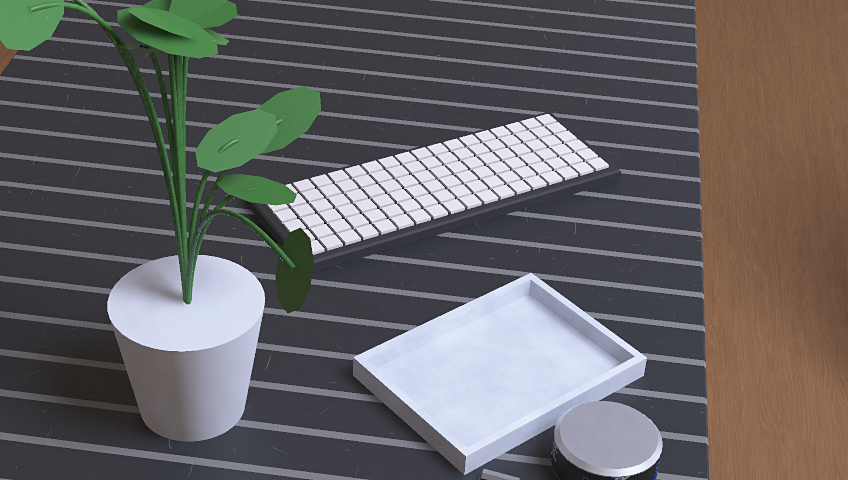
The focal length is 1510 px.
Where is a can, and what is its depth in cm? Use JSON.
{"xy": [605, 443], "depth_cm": 116.9}
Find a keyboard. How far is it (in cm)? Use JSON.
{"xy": [436, 188], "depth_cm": 147.8}
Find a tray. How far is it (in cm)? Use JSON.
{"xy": [497, 370], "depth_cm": 128.2}
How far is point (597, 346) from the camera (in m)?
1.314
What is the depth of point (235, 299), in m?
1.174
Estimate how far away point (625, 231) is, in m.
1.463
